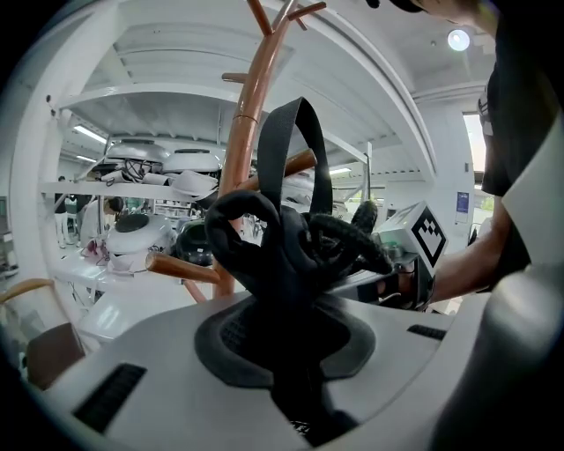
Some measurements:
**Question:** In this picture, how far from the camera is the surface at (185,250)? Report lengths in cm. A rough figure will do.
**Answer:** 60 cm

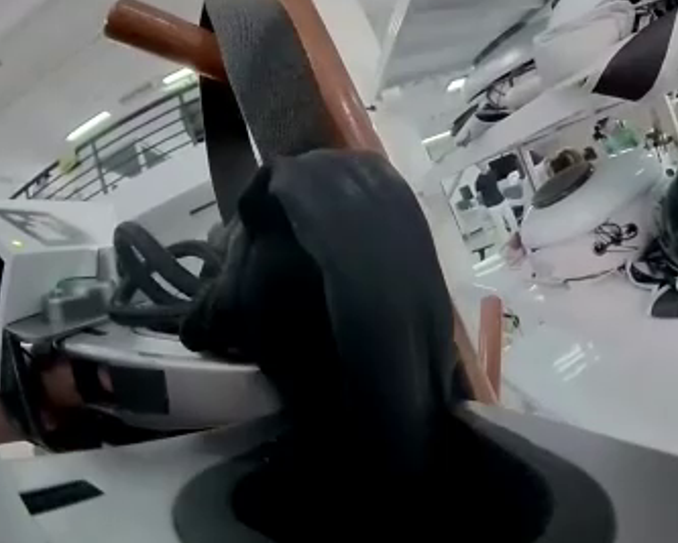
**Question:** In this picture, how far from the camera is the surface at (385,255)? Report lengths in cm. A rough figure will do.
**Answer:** 8 cm

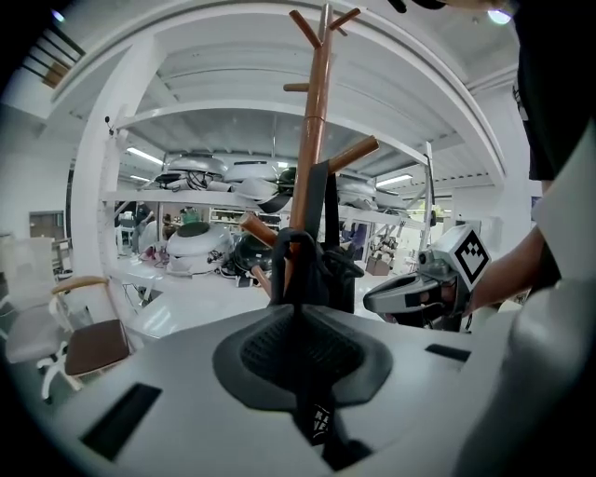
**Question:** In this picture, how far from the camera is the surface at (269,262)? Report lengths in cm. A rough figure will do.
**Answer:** 75 cm

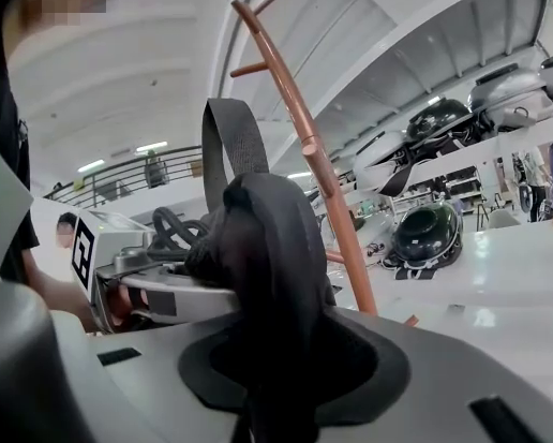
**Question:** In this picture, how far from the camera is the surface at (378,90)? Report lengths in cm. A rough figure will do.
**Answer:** 56 cm

